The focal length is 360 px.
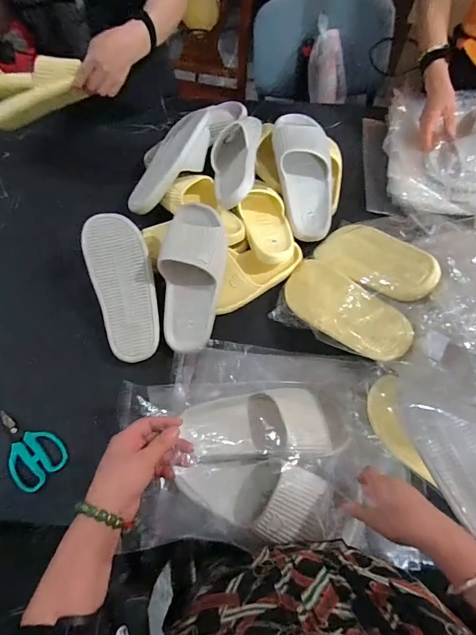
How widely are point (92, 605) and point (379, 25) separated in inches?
65.15

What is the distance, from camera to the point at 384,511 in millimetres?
441

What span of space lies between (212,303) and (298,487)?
1.082 ft

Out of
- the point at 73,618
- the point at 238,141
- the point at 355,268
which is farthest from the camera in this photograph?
the point at 238,141

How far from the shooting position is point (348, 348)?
58.3cm

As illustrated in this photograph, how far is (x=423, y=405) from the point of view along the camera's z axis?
52.0cm

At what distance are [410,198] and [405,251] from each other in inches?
8.84

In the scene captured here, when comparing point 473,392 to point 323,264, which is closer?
point 473,392

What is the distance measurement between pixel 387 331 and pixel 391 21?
1.243 m

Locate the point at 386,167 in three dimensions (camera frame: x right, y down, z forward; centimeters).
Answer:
(31.7, -32.1, 77.2)

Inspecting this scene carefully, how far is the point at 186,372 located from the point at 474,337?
42.9 cm

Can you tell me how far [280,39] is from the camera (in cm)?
130.7

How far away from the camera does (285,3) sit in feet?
4.069

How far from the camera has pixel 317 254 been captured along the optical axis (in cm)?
70.6

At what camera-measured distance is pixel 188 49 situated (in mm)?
1434

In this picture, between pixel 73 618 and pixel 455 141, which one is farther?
pixel 455 141

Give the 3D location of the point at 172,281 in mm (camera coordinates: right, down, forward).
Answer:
(-115, -63, 638)

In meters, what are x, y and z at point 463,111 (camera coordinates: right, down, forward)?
(0.515, -0.470, 0.826)

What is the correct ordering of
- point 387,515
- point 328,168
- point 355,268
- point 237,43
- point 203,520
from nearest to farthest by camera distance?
point 387,515, point 203,520, point 355,268, point 328,168, point 237,43

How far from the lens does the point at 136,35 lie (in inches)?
27.53

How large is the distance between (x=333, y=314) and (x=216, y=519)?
36.6 cm

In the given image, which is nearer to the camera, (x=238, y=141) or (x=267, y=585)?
(x=267, y=585)

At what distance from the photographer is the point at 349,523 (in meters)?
0.534
